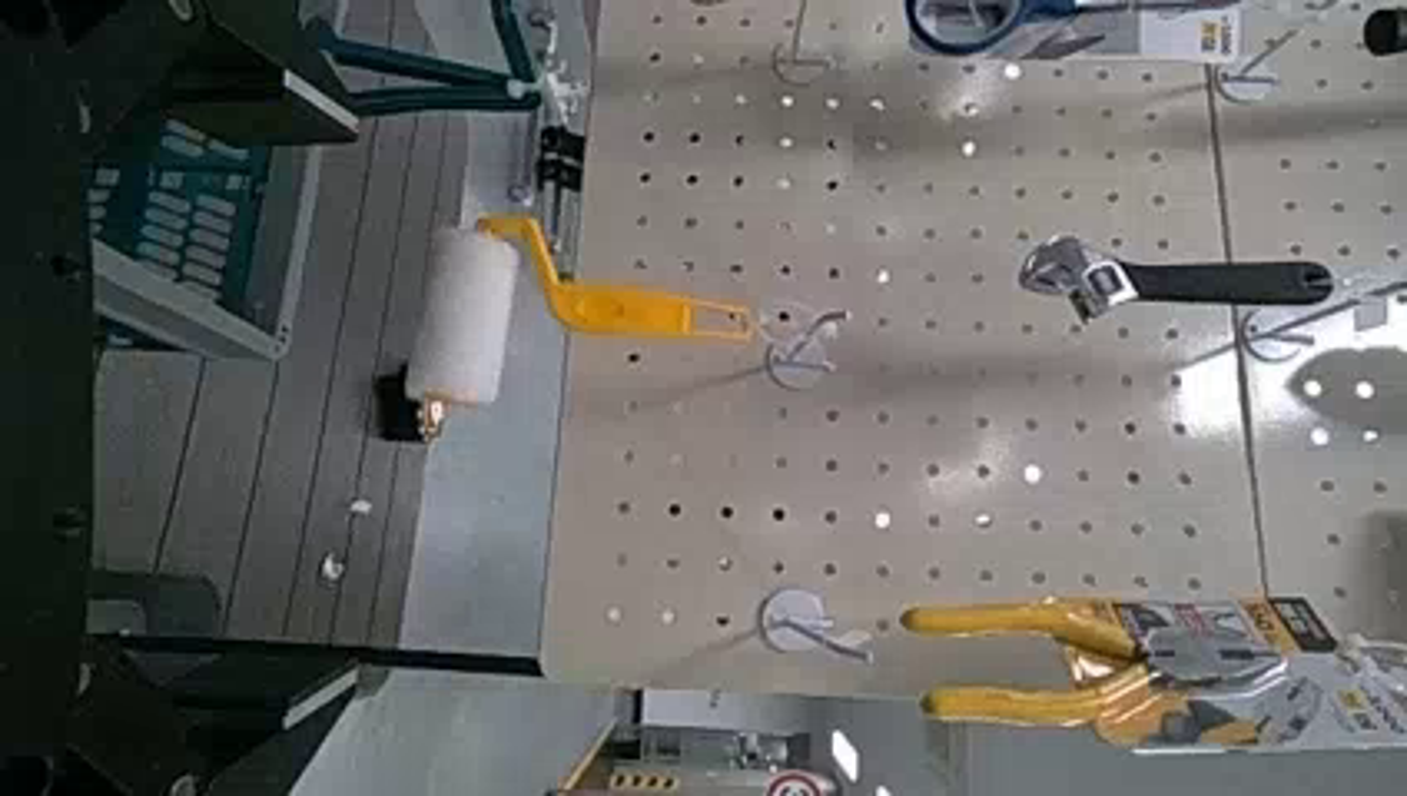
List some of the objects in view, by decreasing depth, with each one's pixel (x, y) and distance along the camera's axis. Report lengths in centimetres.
- metal pegboard hook: [791, 64], 46.1 cm
- metal pegboard hook: [1246, 81], 45.8 cm
- metal pegboard hook: [1272, 336], 42.0 cm
- metal pegboard hook: [798, 359], 41.9 cm
- metal pegboard hook: [794, 621], 38.6 cm
- teal plastic crate: [177, 200], 34.3 cm
- yellow paint roller: [459, 353], 32.3 cm
- yellow handled pliers: [1119, 678], 29.6 cm

